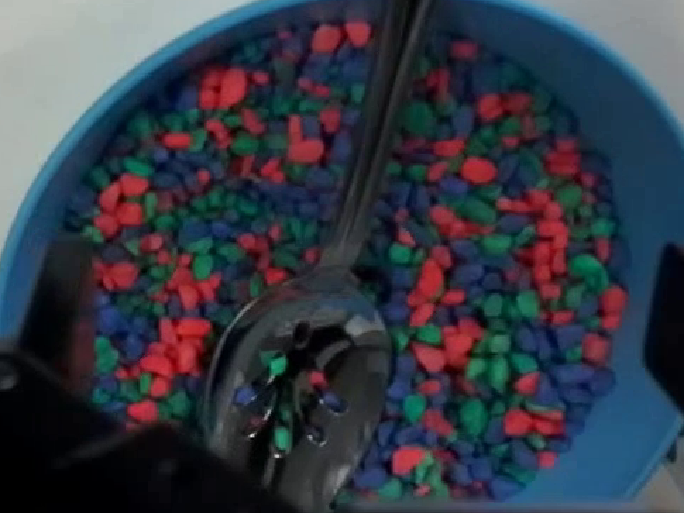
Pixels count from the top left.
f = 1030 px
**What distance is the surface at column 501, row 11 from the camera at (millimeters)?**
225 mm.

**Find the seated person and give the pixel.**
Not in view.

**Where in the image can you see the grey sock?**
Not visible.

**Any spoon in view?**
Yes.

